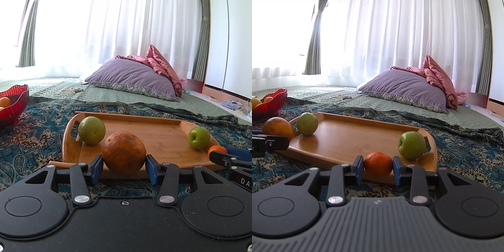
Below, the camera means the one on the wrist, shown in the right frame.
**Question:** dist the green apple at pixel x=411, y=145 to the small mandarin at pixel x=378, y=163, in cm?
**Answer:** around 15.8 cm

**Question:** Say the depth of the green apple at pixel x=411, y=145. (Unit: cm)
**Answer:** around 27.0 cm

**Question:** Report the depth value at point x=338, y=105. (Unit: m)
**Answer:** around 0.730 m

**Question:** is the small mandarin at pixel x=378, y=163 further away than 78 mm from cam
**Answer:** yep

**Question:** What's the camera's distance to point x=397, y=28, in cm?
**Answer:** around 141.9 cm

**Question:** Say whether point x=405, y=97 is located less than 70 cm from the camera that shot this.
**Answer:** nope

